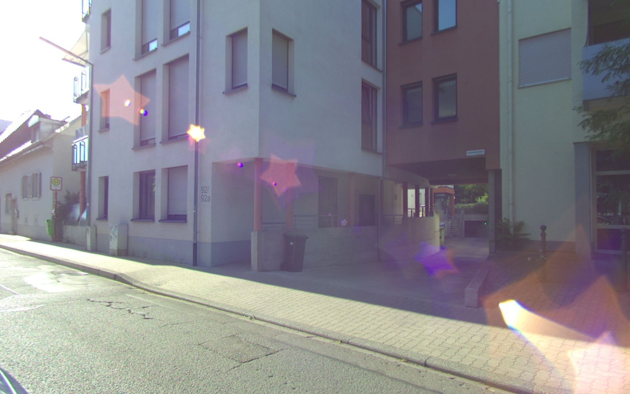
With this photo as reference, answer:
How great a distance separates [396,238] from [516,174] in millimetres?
5032

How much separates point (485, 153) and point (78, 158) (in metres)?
15.5

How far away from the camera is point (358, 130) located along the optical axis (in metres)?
12.4

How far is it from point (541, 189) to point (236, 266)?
8.78 metres

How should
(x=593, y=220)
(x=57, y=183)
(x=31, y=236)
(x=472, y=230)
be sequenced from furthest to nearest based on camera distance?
1. (x=472, y=230)
2. (x=31, y=236)
3. (x=57, y=183)
4. (x=593, y=220)

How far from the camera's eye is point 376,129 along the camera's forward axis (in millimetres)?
13674

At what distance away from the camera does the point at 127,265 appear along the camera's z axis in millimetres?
11746

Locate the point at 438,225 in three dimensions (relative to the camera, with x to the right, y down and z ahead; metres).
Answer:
(6.75, 1.52, 20.74)

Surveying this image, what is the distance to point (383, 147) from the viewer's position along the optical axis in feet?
45.0

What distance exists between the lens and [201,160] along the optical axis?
10062 millimetres

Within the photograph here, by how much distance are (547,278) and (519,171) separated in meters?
4.79

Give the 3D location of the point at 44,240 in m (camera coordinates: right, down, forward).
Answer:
(-13.66, 2.13, 18.69)

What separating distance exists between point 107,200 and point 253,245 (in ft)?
22.9

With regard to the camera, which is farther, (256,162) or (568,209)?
(568,209)

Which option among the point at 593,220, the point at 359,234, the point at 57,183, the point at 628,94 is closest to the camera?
the point at 628,94

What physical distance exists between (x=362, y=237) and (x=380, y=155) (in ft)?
9.90

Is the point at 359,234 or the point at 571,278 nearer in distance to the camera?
the point at 571,278

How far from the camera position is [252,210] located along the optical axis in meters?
10.9

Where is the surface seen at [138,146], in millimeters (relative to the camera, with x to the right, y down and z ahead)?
(-5964, -1648, 12592)

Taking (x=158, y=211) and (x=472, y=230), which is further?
(x=472, y=230)

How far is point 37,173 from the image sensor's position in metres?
19.7

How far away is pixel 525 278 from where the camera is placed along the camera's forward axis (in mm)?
7965

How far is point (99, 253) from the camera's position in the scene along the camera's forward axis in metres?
13.7
